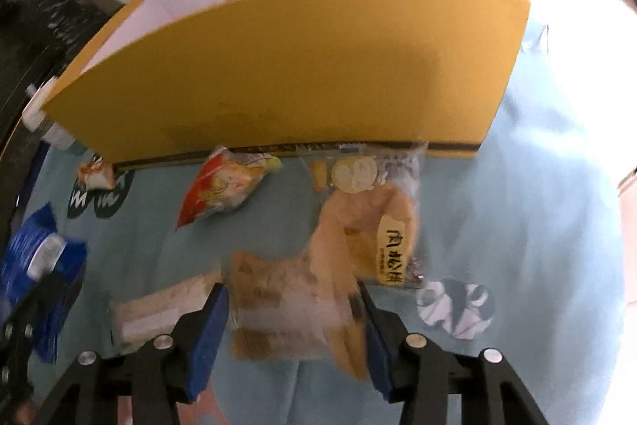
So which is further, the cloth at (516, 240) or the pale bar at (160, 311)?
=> pale bar
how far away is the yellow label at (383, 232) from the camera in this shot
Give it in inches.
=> 4.8
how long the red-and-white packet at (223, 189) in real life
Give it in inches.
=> 2.7
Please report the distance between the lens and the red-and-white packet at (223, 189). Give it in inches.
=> 6.1
